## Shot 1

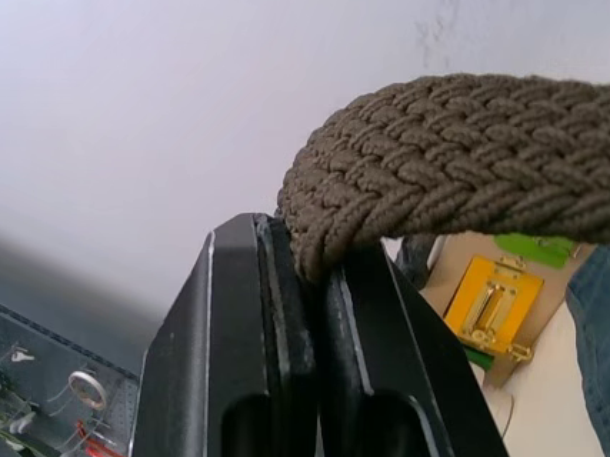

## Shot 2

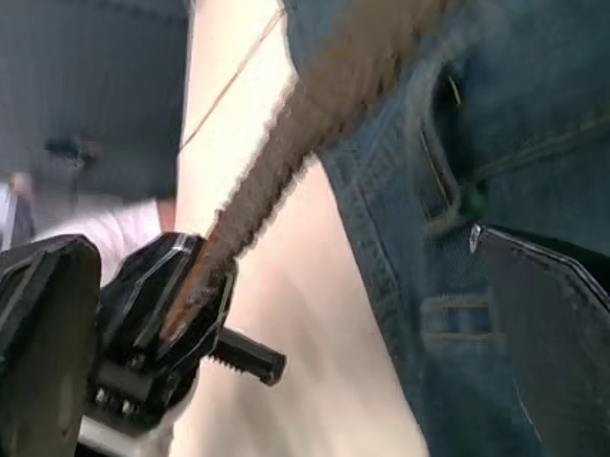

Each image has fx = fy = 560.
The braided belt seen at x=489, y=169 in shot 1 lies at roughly 6.7 cm from the camera.
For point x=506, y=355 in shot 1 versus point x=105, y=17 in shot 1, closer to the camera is point x=506, y=355 in shot 1.
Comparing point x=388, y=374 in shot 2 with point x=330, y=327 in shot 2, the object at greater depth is point x=330, y=327 in shot 2.
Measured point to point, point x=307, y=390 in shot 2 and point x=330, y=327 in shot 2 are 3.5 cm apart.
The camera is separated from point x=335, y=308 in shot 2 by 25.2 cm.
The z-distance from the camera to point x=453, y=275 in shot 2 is 18.3 cm.
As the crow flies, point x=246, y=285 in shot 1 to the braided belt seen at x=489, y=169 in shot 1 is 3.2 cm.
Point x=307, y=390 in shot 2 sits 26.4 cm from the camera.
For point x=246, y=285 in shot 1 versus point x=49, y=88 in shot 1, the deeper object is point x=49, y=88 in shot 1.
